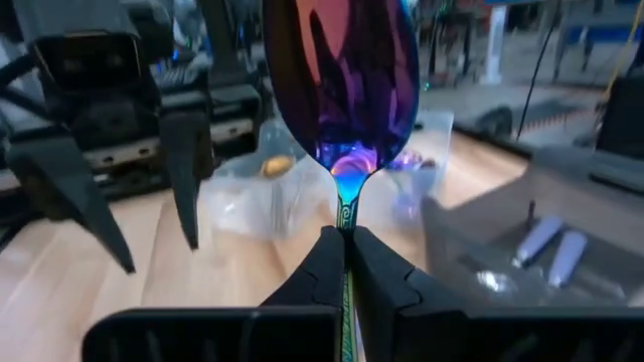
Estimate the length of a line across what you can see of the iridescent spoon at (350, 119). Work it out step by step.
True span ≈ 3.6 cm
Endpoints: (285, 123), (415, 116)
Span in pixels = √((415 − 285)² + (123 − 116)²) = 130 px
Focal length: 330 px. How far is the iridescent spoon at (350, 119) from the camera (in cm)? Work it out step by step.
Depth = focal length × true span / span in pixels = 330 × 3.6 / 130 = 9.1 cm
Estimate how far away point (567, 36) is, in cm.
372.3
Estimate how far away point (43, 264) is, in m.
0.38
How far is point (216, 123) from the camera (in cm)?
22.3
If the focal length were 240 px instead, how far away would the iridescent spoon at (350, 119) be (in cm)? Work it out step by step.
Depth = focal length × true span / span in pixels = 240 × 3.6 / 130 = 6.6 cm
